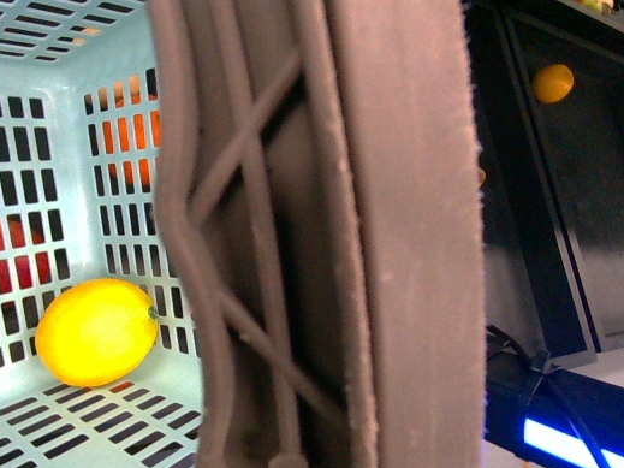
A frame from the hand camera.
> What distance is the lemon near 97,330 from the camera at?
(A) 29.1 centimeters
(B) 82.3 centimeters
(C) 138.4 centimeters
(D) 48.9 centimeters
A
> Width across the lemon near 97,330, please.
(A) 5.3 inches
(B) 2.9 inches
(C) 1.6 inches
B
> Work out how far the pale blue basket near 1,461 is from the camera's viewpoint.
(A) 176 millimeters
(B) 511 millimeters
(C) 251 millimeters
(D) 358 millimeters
C
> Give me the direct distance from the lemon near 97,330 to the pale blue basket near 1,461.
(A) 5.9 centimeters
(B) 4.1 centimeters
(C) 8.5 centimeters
C
